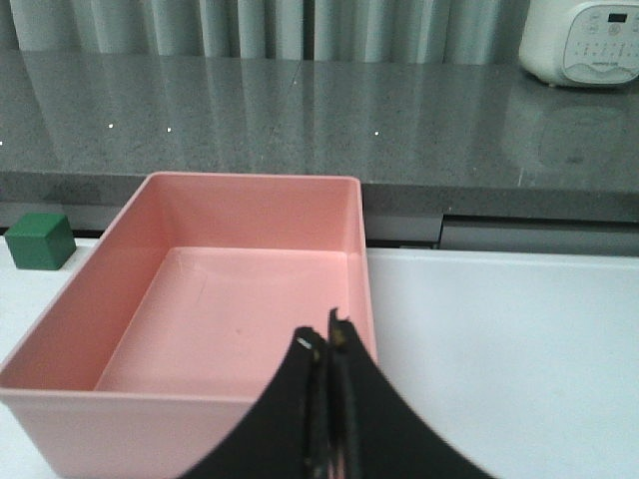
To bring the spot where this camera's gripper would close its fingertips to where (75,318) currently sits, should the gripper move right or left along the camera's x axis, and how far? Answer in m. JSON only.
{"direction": "left", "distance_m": 0.194}

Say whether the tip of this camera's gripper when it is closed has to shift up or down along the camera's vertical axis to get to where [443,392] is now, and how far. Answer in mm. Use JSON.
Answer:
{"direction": "down", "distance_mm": 111}

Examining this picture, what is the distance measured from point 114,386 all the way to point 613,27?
935 mm

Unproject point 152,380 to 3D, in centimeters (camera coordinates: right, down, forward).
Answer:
(-14.3, 13.3, 43.0)

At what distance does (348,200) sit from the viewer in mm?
563

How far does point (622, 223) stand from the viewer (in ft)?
1.977

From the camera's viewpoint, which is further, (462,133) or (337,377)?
(462,133)

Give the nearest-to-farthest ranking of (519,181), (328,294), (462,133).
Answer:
(328,294) → (519,181) → (462,133)

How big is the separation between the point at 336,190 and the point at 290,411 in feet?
1.601

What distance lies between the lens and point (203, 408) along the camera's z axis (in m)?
0.296

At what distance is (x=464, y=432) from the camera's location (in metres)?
0.395

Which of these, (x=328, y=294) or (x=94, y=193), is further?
(x=94, y=193)

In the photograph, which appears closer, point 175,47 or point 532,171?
point 532,171

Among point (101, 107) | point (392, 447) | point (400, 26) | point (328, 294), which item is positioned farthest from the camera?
point (400, 26)

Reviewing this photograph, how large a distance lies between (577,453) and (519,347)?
0.111 m

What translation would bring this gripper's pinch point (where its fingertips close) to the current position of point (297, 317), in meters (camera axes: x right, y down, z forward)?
(-0.023, 0.060, 0.387)

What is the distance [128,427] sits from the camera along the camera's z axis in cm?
31.1

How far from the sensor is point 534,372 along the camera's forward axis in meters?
0.450

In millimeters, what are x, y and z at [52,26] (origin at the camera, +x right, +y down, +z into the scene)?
(-609, -465, 1144)

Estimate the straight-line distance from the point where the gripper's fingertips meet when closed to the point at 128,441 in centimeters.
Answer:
26.2

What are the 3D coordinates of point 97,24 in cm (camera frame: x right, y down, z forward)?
(-49.1, -45.7, 111.3)

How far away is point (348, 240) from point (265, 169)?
13.6 centimetres

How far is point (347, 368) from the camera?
91mm

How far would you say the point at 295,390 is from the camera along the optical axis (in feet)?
0.275

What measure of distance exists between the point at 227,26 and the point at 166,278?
0.783 meters

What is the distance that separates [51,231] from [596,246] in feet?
2.117

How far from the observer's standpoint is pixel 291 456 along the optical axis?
0.216ft
